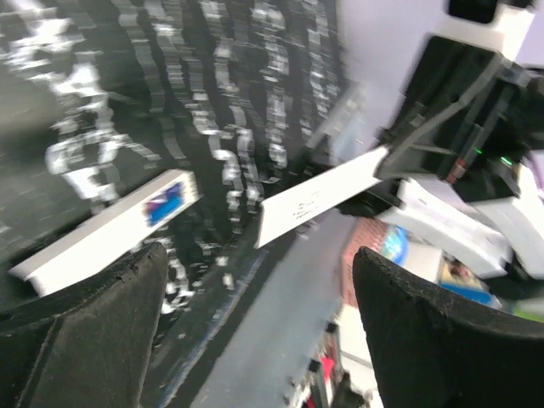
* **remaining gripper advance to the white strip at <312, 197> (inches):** 2.2
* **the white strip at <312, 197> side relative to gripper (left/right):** right
